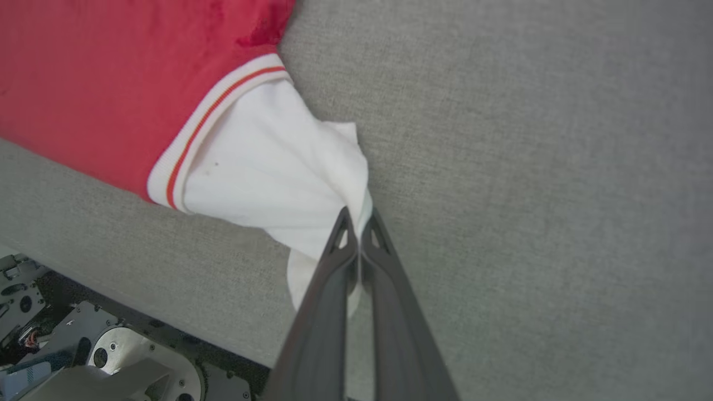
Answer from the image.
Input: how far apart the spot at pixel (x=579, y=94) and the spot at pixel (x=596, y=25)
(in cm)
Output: 4.5 centimeters
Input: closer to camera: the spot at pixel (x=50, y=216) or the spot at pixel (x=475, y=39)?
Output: The spot at pixel (x=475, y=39)
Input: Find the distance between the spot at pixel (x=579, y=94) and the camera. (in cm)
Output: 14.1 centimeters
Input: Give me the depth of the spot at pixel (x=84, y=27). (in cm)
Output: 15.6 centimeters
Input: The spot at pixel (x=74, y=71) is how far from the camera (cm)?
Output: 15.7 centimeters
